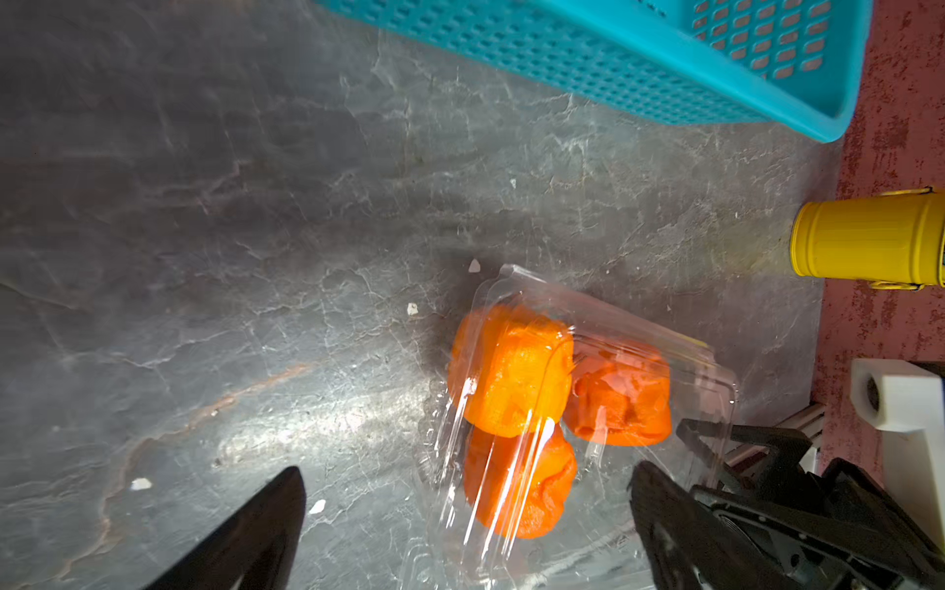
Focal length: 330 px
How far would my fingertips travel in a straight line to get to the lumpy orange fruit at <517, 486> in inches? About 4.1 inches
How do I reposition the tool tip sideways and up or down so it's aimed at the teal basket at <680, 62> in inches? Right 3.5 inches and up 4.2 inches
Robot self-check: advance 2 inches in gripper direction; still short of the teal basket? Yes
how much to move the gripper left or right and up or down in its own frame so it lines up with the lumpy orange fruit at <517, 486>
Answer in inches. Right 1.0 inches and down 3.3 inches
